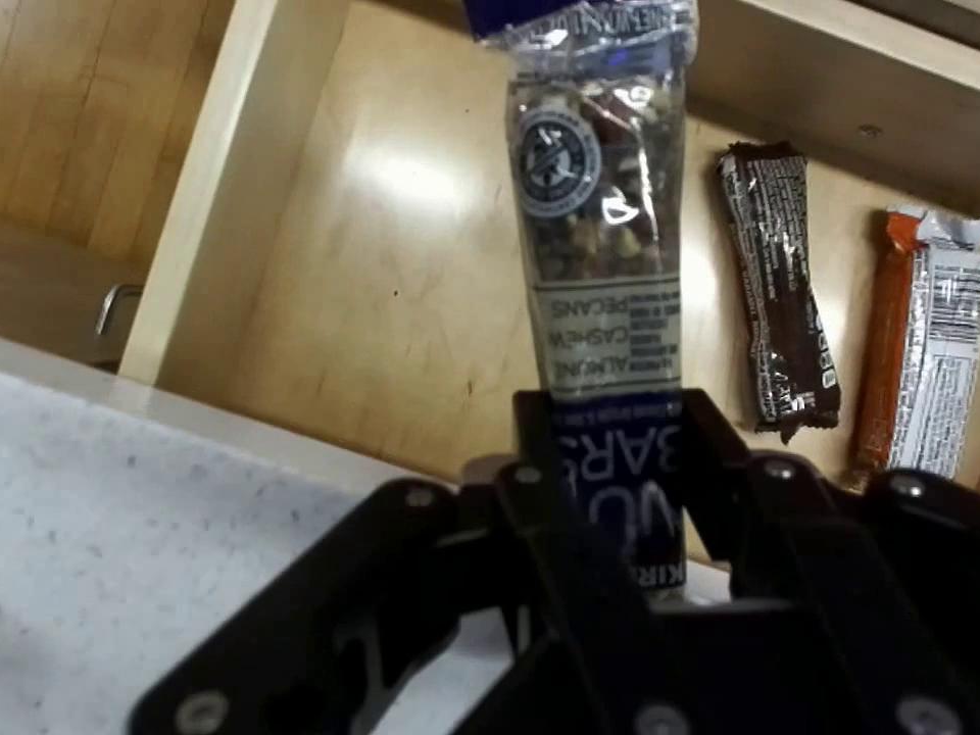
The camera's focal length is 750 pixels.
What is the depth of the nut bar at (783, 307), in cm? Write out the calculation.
Real span ≈ 12.1 cm
Edges: (760, 145), (801, 427)
Span in the image = √((801 − 760)² + (427 − 145)²) = 285 px
Distance from the camera = focal length × real span ÷ span in the image = 750 × 12.1 ÷ 285 = 31.8 cm
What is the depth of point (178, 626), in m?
0.183
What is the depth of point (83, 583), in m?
0.182
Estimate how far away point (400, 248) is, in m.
0.331
